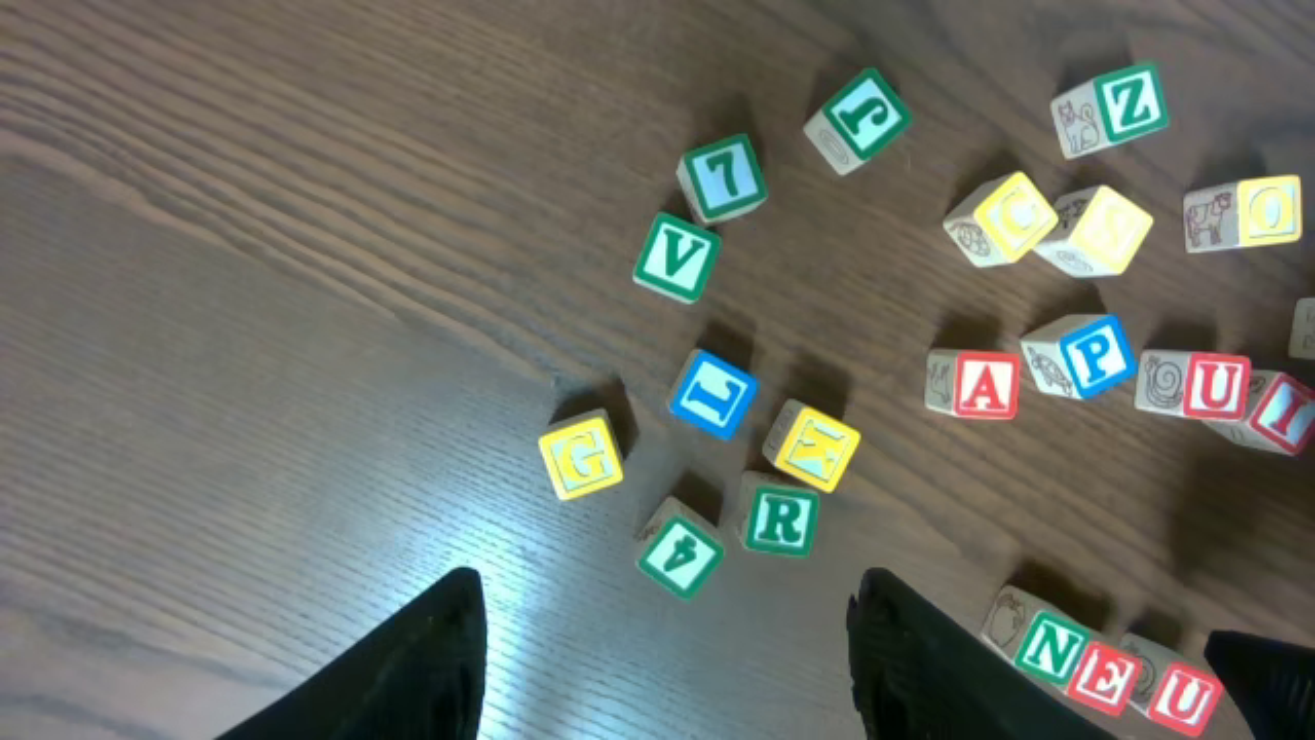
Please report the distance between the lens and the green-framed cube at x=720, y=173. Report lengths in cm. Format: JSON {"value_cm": 28.5}
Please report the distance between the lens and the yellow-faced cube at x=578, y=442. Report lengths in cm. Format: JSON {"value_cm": 28.9}
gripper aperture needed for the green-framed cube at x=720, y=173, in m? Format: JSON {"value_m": 0.033}
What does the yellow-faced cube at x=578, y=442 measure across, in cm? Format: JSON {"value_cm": 3.0}
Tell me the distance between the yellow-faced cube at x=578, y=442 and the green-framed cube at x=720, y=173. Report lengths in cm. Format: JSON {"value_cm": 13.0}
